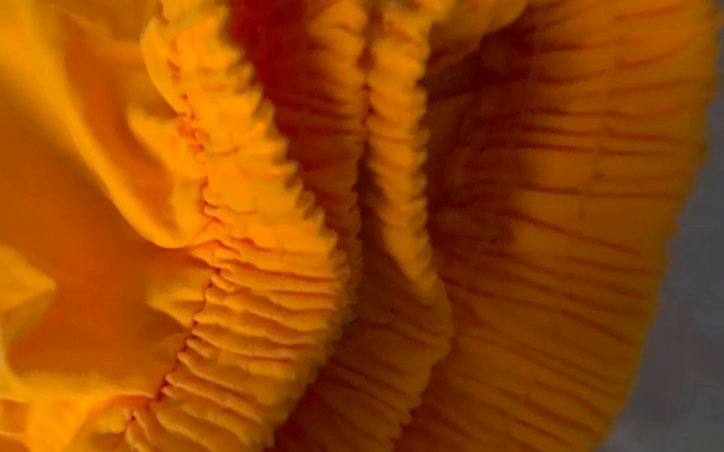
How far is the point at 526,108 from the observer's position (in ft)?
0.320

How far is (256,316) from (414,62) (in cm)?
4.5

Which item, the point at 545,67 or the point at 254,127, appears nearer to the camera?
the point at 254,127

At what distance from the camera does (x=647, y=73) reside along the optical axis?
0.088 meters

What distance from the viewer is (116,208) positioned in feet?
0.317

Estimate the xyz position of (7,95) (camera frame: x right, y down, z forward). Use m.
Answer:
(-0.092, -0.032, 0.110)

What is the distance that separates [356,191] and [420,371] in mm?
34

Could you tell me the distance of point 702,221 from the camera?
11.3cm

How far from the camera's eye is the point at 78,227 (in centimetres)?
9.9

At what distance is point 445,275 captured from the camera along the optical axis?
10.0 centimetres

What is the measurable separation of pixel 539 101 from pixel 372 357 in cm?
5.2

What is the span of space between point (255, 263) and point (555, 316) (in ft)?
0.175

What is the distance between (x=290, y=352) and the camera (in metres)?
0.078

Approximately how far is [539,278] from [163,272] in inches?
2.86

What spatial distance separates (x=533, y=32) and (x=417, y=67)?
1.14 inches

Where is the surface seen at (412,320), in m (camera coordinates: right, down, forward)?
(0.009, 0.017, 0.094)

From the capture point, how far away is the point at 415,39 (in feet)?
0.242

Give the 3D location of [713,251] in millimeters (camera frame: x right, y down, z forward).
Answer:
(67, 6, 112)

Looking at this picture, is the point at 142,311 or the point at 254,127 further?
the point at 142,311

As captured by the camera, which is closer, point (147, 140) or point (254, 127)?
point (254, 127)

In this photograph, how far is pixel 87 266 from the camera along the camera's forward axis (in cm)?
9.7
